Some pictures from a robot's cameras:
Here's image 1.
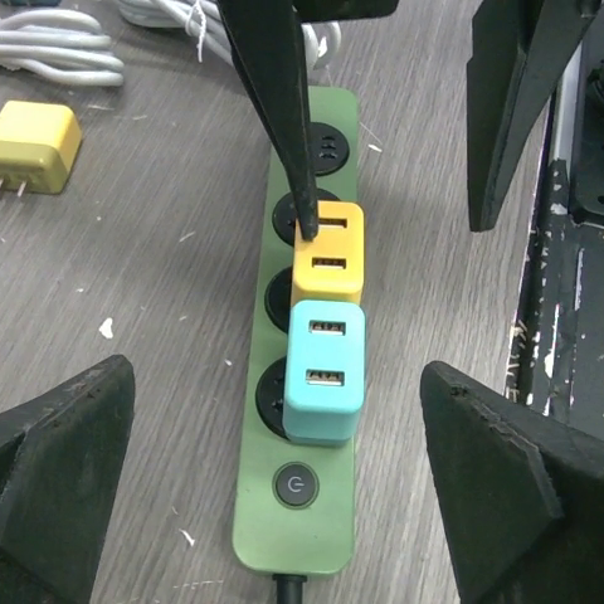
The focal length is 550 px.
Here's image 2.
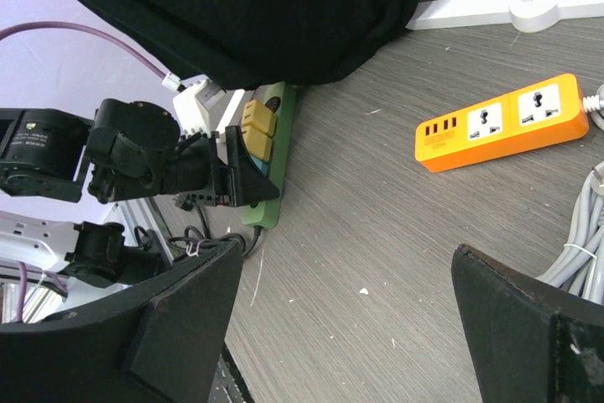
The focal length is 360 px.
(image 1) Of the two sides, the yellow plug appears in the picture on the left.
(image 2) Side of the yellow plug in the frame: right.
